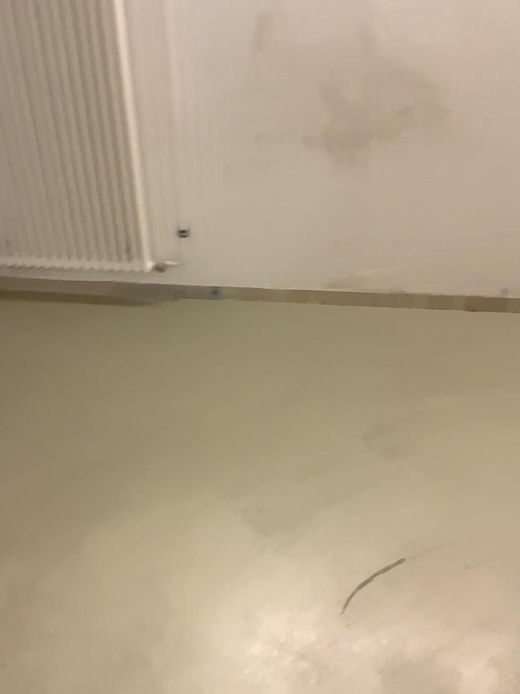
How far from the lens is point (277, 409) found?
2.51m

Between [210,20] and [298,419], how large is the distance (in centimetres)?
148

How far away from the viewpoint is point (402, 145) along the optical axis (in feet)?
9.12

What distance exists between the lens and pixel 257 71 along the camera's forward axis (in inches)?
107

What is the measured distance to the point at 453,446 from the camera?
2.32m

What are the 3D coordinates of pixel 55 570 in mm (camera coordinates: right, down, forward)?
(-547, 599, 1882)

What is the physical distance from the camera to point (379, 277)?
10.1 ft

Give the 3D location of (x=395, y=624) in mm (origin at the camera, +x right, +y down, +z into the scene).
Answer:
(330, 674, 1731)

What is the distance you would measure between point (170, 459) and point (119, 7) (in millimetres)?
1663

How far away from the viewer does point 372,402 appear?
254 cm

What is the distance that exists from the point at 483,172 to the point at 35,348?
1.90 meters

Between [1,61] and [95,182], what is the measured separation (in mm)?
561

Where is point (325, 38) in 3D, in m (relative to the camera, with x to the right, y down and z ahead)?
(0.23, -1.11, 2.62)

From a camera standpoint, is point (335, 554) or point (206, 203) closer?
point (335, 554)

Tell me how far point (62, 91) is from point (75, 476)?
1502mm

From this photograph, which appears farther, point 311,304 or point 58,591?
point 311,304

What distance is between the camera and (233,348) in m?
2.86

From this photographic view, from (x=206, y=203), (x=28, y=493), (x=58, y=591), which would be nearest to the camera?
(x=58, y=591)

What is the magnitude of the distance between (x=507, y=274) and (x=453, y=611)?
166 centimetres

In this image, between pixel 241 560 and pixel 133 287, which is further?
pixel 133 287

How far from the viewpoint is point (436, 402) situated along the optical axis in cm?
253

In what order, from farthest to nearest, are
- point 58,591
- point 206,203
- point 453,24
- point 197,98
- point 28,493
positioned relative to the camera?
point 206,203
point 197,98
point 453,24
point 28,493
point 58,591

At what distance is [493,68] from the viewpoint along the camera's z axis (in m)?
2.60
